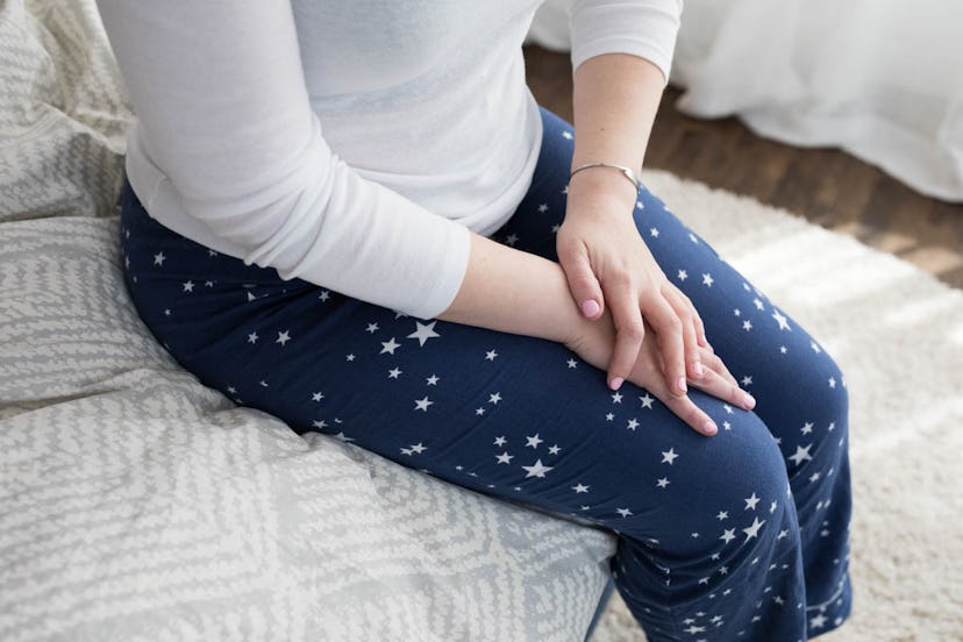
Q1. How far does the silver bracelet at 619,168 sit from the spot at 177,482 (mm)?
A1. 441 mm.

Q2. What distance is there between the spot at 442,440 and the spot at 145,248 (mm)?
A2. 271 mm.

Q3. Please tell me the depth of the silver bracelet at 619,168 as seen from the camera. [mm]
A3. 1249 mm.

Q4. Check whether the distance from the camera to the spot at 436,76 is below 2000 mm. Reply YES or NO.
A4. YES.

